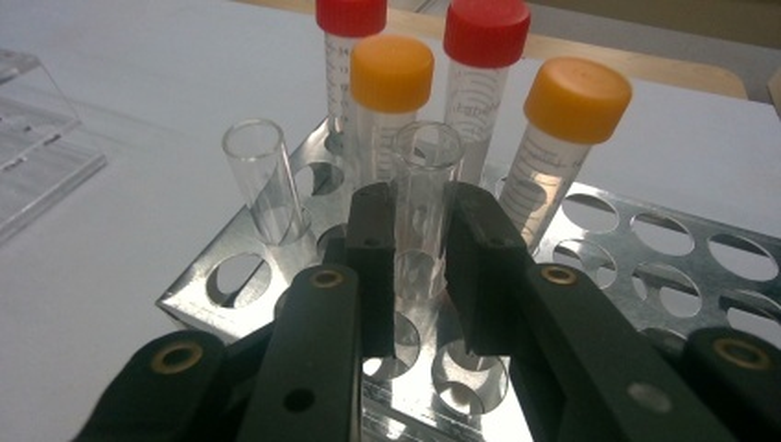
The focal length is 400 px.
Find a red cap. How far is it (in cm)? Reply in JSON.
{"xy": [487, 24], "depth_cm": 9.5}
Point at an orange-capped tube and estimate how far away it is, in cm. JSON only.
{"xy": [579, 98], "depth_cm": 8.4}
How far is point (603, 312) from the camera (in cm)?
6.3
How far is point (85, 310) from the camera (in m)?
0.189
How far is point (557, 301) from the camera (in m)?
0.066
